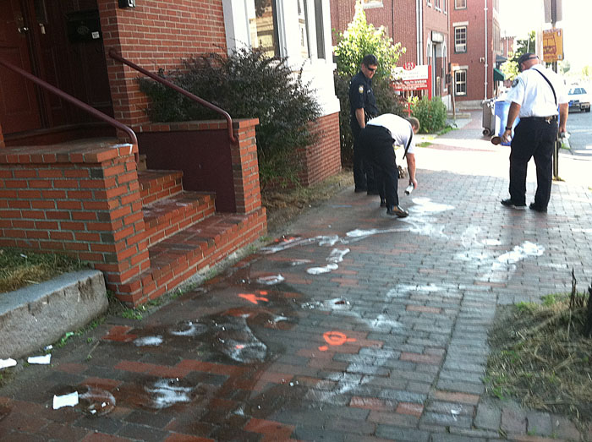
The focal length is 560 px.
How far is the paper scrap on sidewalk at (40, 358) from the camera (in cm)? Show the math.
Opposite edges: (27, 362), (51, 358)
Actual size ≈ 15.7 cm
Apparent size = √((51 − 27)² + (362 − 358)²) = 24 px
Distance = focal length × actual size ÷ apparent size = 560 × 15.7 ÷ 24 = 366.3 cm
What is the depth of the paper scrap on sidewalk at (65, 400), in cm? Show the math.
Opposite edges: (52, 402), (78, 398)
Actual size ≈ 15.2 cm
Apparent size = √((78 − 52)² + (402 − 398)²) = 26 px
Distance = focal length × actual size ÷ apparent size = 560 × 15.2 ÷ 26 = 327.4 cm
